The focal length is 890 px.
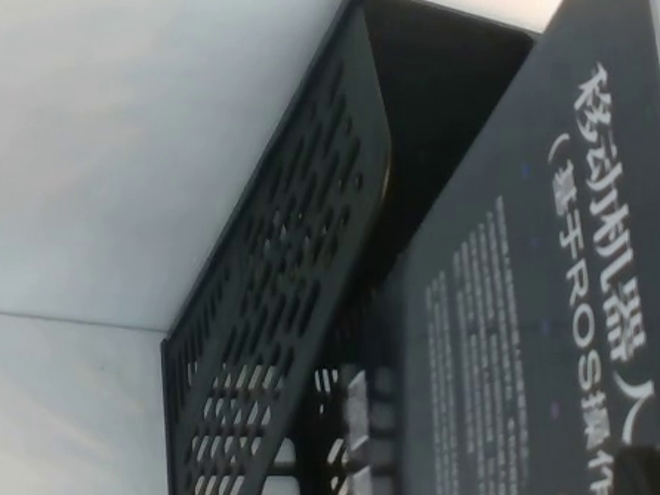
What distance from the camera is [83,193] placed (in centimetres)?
46.5

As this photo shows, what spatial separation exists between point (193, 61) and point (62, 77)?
0.187 ft

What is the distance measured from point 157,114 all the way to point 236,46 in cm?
5.3

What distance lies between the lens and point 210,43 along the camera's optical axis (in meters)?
0.401

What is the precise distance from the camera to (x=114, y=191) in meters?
0.467

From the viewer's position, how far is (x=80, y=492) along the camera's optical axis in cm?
51.2

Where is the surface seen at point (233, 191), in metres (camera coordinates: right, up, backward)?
(-0.051, 0.029, -0.475)

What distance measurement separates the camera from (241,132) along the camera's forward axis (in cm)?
44.2

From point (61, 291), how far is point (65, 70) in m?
0.171

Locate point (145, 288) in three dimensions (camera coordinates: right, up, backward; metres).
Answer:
(-0.109, -0.024, -0.537)

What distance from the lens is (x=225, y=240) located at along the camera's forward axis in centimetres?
47.8

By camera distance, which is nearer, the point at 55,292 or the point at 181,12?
the point at 181,12

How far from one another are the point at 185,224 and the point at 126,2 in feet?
0.471

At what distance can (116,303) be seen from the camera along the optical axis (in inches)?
21.57

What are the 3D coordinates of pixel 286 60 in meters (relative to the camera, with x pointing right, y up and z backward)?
(-0.020, 0.085, -0.410)

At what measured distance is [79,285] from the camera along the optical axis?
0.530 m

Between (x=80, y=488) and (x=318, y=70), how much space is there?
0.281 m

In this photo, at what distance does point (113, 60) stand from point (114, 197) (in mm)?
90

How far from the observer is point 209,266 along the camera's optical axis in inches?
19.63
